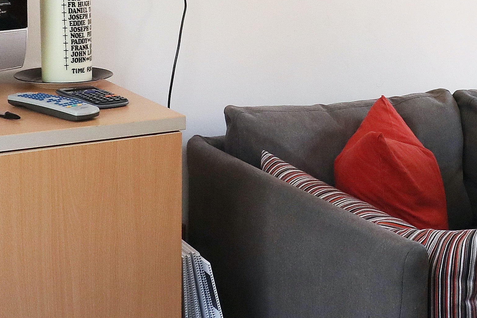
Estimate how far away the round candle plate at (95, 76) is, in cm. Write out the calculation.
Edges: (14, 75), (112, 75)
Actual span across the line of sight ≈ 21.0 cm
Span in the image = 112 − 14 = 98 px
Focal length ≈ 790 px
Depth = focal length × actual span ÷ span in the image = 790 × 21.0 ÷ 98 = 169.3 cm
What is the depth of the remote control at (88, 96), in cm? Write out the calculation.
Edges: (56, 91), (128, 104)
Actual span across the line of sight ≈ 13.9 cm
Span in the image = √((128 − 56)² + (104 − 91)²) = 73 px
Depth = focal length × actual span ÷ span in the image = 790 × 13.9 ÷ 73 = 150.4 cm
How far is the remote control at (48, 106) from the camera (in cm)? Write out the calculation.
Edges: (9, 95), (97, 115)
Actual span across the line of sight ≈ 16.1 cm
Span in the image = √((97 − 9)² + (115 − 95)²) = 90 px
Depth = focal length × actual span ÷ span in the image = 790 × 16.1 ÷ 90 = 141.3 cm
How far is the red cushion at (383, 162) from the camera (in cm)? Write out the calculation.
Edges: (340, 152), (448, 228)
Actual span across the line of sight ≈ 31.9 cm
Span in the image = √((448 − 340)² + (228 − 152)²) = 132 px
Depth = focal length × actual span ÷ span in the image = 790 × 31.9 ÷ 132 = 190.9 cm
